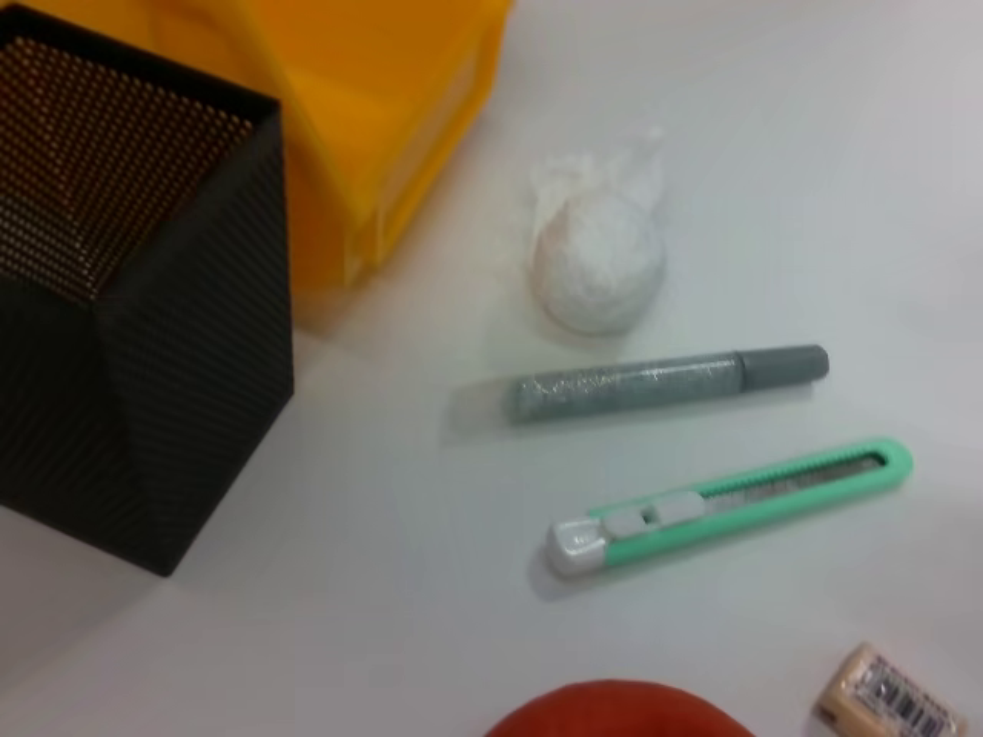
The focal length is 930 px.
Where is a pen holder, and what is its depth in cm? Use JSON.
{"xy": [148, 356], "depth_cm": 19.3}
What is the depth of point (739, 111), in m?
0.422
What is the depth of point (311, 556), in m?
0.262
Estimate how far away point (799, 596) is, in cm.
27.7
